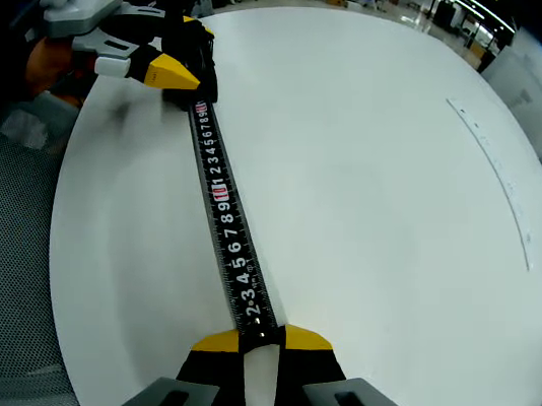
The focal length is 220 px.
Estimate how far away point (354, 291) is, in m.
0.132
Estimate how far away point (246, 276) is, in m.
0.114
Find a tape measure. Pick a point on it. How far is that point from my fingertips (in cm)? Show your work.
Where the fingertips would meet: pixel (271, 319), depth ≈ 12.5 cm
Tape measure: pixel (243, 278), depth ≈ 11.4 cm
Ahead = object depth - fingertip depth = 11.4 - 12.5 = -1.1 cm
Right of the fingertips ≈ -1.6 cm
Down from the fingertips ≈ -3.1 cm
Straight-line distance = √(ahead² + right² + down²) = √((-1.1)² + (-1.6)² + (-3.1)²) = 3.7 cm
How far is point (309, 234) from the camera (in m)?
0.146
